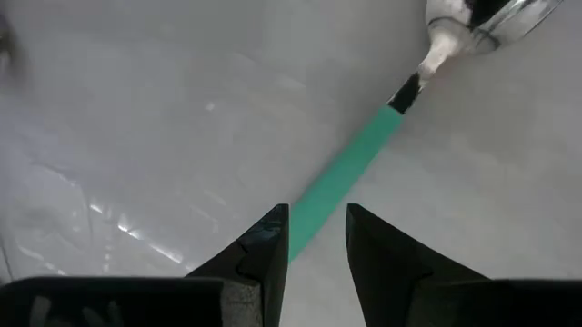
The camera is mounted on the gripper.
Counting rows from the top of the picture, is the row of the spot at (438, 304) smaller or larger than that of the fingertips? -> larger
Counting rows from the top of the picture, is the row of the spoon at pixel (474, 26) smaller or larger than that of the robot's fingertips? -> smaller
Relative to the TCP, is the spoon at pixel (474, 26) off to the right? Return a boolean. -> true
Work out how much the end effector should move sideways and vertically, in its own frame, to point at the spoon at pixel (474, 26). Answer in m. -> 0.052 right and 0.066 up
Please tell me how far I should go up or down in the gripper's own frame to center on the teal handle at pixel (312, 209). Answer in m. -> 0.022 down
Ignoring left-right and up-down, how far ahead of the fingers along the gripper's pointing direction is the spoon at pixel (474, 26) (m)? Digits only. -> 0.014
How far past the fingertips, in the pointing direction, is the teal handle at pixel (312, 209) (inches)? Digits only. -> 1.8
